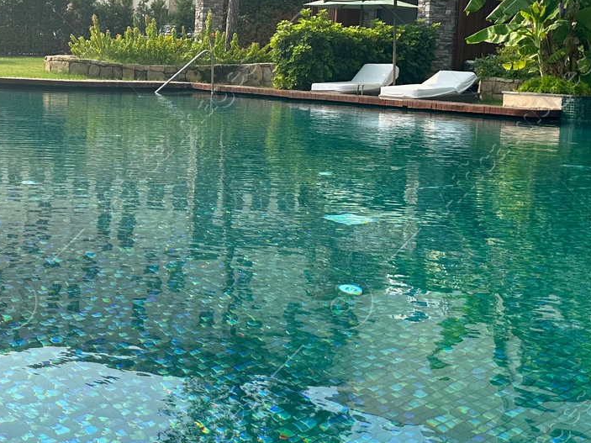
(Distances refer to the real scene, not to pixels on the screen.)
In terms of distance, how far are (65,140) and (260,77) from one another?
39.0 ft

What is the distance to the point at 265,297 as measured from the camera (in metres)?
5.29

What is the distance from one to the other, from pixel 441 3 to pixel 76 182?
1700cm

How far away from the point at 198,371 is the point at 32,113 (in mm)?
11893

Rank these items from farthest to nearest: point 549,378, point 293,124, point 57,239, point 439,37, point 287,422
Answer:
1. point 439,37
2. point 293,124
3. point 57,239
4. point 549,378
5. point 287,422

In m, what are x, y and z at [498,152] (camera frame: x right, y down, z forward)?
(2.59, -0.91, 12.24)

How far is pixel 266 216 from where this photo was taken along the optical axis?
7.48 metres

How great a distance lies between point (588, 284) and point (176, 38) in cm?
1938

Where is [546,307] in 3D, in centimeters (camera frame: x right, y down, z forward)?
(138, 46, 543)

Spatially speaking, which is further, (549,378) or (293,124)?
(293,124)

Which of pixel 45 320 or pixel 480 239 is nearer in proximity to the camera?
pixel 45 320

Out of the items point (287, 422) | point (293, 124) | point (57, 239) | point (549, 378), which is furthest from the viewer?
point (293, 124)

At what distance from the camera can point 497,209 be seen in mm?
8228

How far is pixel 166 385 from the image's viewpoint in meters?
3.95

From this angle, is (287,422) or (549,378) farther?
(549,378)

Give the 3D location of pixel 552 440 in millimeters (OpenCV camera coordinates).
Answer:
(946, 810, 3685)

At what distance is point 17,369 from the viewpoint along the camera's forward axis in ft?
13.1

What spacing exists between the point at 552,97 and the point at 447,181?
25.6 feet

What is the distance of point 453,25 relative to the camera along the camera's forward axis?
24.0m

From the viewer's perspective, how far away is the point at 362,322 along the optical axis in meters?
4.97

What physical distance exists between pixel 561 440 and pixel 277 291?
2.09 meters

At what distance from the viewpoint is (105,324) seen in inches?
184

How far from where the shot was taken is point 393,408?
3.88 m
